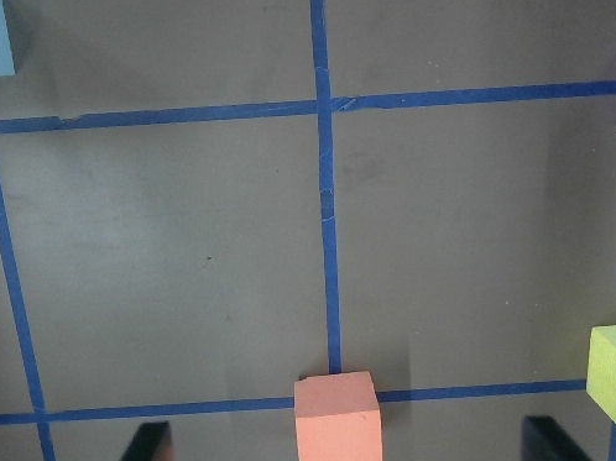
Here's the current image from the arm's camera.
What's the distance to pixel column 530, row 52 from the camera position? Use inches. Somewhere near 15.9 inches.
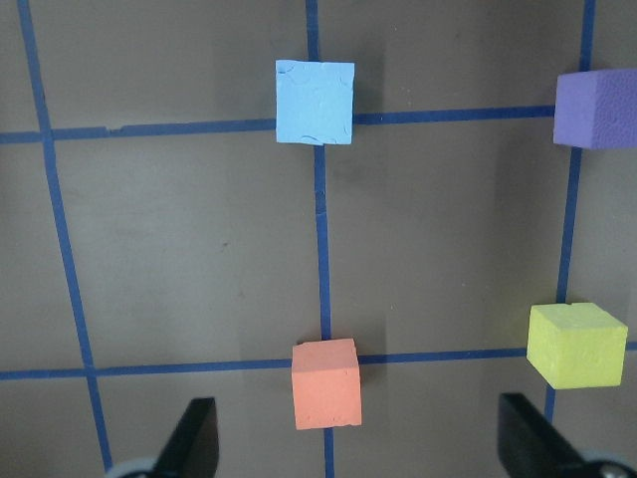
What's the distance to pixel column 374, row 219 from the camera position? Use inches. Somewhere near 17.3 inches.
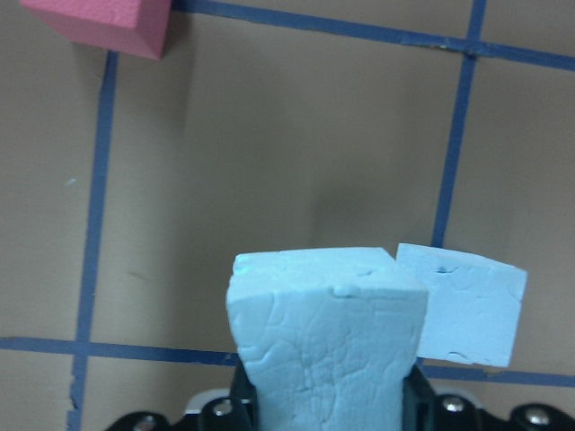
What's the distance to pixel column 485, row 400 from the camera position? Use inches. Somewhere near 12.6 inches.
